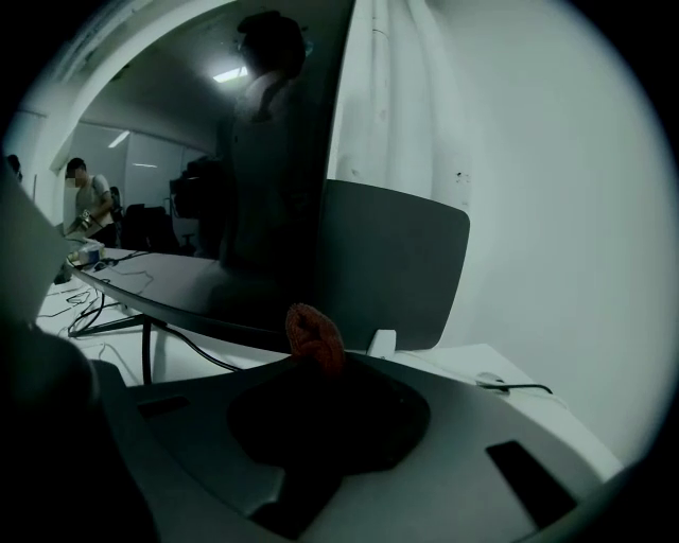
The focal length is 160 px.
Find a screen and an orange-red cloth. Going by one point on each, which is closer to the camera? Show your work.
Screen: at (393, 265), depth: about 20.2 cm
Orange-red cloth: at (314, 334), depth: about 9.8 cm
Comparison: 9.8 < 20.2
Closer: orange-red cloth
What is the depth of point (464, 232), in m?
0.197
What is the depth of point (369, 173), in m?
0.208
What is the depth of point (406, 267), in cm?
20.3
